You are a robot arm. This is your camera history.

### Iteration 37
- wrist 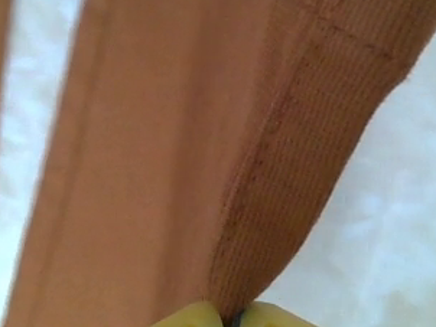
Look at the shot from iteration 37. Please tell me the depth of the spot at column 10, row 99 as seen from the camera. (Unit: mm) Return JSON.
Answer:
{"value_mm": 241}

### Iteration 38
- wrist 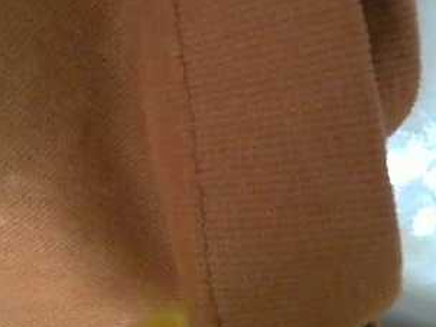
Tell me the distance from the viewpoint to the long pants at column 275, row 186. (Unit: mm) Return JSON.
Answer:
{"value_mm": 65}
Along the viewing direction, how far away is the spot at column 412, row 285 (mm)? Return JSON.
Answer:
{"value_mm": 106}
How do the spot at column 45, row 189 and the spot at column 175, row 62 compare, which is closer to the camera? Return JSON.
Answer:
{"value": "spot at column 175, row 62"}
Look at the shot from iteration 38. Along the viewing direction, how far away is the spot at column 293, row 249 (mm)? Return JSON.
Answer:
{"value_mm": 67}
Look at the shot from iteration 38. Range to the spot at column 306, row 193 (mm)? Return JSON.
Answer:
{"value_mm": 65}

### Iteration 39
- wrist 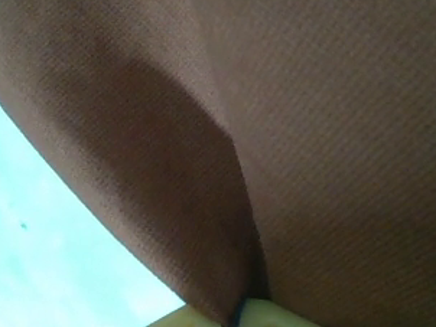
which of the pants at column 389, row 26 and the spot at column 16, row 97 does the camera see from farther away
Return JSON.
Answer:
{"value": "spot at column 16, row 97"}
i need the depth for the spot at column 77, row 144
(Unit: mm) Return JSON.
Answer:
{"value_mm": 100}

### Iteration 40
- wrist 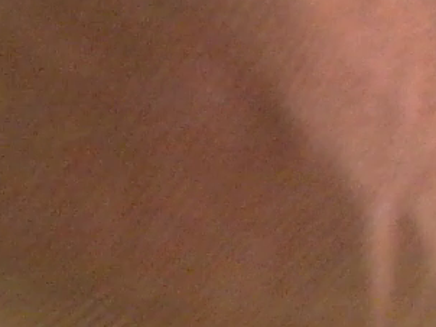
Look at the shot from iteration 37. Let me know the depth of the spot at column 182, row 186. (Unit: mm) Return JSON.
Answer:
{"value_mm": 213}
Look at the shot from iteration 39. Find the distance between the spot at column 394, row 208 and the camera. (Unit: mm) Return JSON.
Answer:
{"value_mm": 81}

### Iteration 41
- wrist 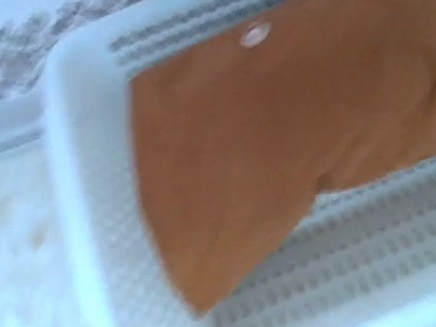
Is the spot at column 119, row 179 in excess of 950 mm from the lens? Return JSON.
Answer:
{"value": false}
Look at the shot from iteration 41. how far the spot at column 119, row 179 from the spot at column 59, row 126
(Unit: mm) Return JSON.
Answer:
{"value_mm": 56}
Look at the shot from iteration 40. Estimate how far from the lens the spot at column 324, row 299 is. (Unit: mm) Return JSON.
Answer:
{"value_mm": 96}
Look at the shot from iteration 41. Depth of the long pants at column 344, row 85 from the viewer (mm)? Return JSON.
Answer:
{"value_mm": 321}
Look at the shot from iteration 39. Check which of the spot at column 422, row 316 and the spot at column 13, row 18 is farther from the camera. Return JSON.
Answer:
{"value": "spot at column 13, row 18"}
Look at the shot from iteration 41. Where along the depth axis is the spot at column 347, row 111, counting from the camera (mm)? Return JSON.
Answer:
{"value_mm": 319}
